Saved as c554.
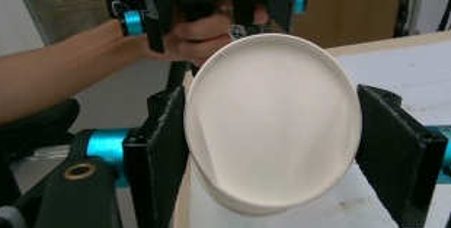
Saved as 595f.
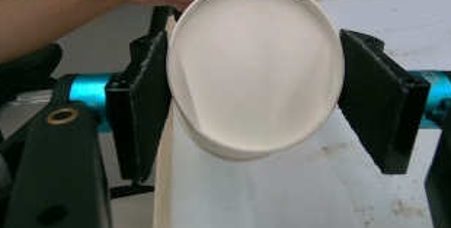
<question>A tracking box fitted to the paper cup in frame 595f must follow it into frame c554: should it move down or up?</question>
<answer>Down.</answer>
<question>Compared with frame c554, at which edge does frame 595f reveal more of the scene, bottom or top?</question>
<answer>Bottom.</answer>
